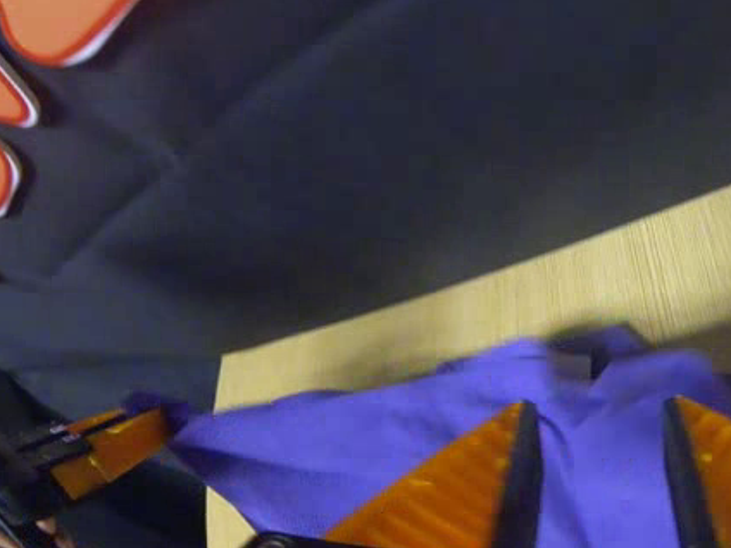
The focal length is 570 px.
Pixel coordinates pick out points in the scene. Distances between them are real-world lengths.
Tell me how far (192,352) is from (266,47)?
1.933 ft

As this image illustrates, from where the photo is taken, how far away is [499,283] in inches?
19.44

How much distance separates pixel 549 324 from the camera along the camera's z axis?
432 millimetres

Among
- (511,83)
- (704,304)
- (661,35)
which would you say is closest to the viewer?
(661,35)

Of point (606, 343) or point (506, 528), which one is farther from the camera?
point (606, 343)

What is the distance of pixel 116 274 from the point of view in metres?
0.481

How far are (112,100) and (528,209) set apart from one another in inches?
11.26

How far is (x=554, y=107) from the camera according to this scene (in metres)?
0.265

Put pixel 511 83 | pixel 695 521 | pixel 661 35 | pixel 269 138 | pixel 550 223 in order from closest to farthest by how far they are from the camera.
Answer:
pixel 695 521
pixel 661 35
pixel 511 83
pixel 269 138
pixel 550 223

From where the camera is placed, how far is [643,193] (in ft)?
1.174

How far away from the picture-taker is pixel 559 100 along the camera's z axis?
260 mm

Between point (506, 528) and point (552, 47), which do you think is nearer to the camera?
point (506, 528)

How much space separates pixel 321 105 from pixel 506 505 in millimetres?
227

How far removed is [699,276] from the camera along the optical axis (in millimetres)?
345

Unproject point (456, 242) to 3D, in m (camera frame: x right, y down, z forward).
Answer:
(0.071, -0.028, 0.428)

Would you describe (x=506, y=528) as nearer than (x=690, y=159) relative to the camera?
Yes

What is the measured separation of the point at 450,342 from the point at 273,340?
11.05 inches

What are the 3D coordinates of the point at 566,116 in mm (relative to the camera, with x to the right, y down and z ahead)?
(106, -97, 273)

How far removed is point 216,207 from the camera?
1.193 ft

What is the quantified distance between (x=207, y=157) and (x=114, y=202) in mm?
101

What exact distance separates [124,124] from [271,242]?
16.4cm

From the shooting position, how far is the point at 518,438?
131 mm

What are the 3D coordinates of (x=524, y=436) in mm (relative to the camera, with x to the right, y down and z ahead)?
(37, 48, 134)
